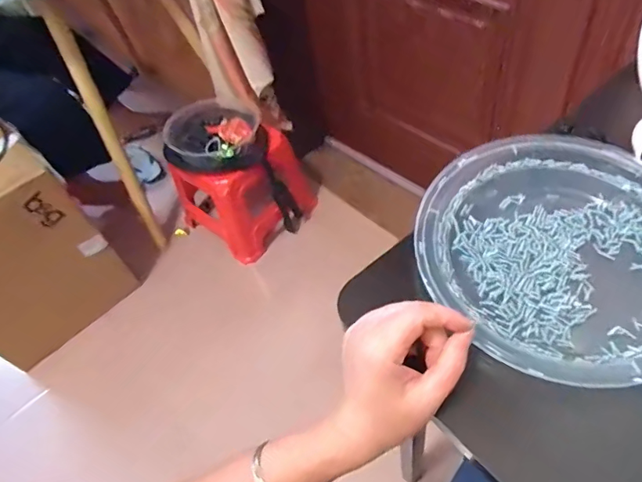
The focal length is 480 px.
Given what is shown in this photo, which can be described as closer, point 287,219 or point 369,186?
point 287,219

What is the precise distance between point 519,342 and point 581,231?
0.121 meters

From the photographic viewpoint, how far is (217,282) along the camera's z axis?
1.676 m

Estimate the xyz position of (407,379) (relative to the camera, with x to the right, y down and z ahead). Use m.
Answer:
(0.057, 0.090, 0.308)

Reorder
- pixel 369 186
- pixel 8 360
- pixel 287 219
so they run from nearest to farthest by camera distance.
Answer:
1. pixel 287 219
2. pixel 369 186
3. pixel 8 360

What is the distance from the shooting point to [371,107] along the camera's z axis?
5.150ft

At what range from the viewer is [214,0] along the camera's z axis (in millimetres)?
1282

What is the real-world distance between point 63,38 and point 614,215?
5.468ft

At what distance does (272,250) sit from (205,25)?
2.436 feet

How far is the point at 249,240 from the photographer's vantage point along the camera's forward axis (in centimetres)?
139.6

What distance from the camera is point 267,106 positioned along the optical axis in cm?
144.3

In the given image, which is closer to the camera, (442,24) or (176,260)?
(442,24)

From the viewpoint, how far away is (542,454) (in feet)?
1.370

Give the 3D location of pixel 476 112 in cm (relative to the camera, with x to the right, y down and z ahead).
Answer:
(53.1, -43.8, 157.8)

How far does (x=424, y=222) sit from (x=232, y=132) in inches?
40.23

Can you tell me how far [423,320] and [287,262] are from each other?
1460 mm

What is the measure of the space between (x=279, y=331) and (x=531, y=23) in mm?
1319

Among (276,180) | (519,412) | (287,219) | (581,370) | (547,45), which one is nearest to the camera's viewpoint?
(581,370)

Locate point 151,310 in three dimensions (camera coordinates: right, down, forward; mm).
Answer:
(-547, 227, 1631)

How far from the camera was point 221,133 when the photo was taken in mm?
1338

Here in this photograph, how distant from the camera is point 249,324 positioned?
5.852ft

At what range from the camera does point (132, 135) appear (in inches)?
79.43

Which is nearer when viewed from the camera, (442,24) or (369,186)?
(442,24)
